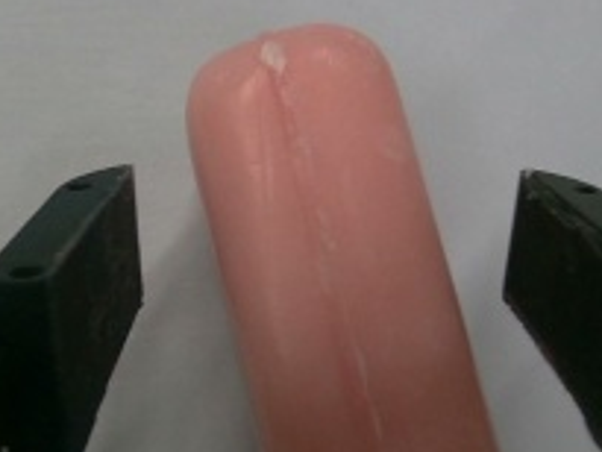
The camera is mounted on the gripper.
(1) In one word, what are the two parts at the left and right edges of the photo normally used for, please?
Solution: Gripping
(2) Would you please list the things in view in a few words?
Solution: A pink sausage-like object, two dark gripper jaws, and a pale grey surface
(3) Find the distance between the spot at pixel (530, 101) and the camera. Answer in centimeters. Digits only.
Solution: 14.5
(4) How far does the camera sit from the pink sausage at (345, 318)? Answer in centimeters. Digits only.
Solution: 7.8
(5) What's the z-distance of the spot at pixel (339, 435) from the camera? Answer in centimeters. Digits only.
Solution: 7.7
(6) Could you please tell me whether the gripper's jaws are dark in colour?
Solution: Yes, the gripper's jaws are dark.
